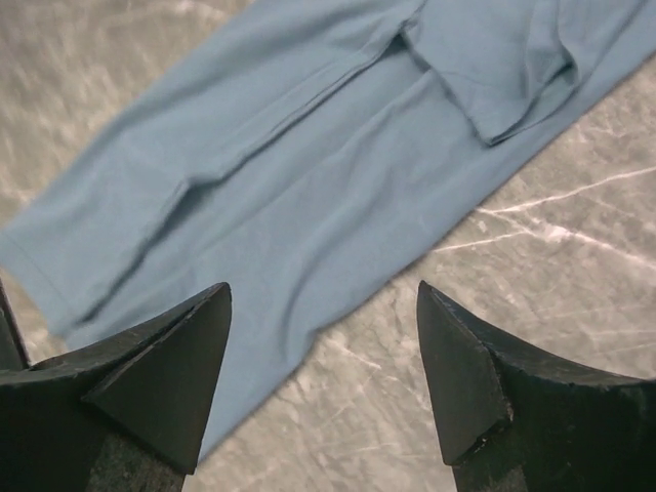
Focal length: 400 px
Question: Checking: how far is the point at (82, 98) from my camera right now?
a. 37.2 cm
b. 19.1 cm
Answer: a

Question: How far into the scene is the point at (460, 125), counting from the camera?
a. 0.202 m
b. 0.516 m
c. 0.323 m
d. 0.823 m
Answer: c

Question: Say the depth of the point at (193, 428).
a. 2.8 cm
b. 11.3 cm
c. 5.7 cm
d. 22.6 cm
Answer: b

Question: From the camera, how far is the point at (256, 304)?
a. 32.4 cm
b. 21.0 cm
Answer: a

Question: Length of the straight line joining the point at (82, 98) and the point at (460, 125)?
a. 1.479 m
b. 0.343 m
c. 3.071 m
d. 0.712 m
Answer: b

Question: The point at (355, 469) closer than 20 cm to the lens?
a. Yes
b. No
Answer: b

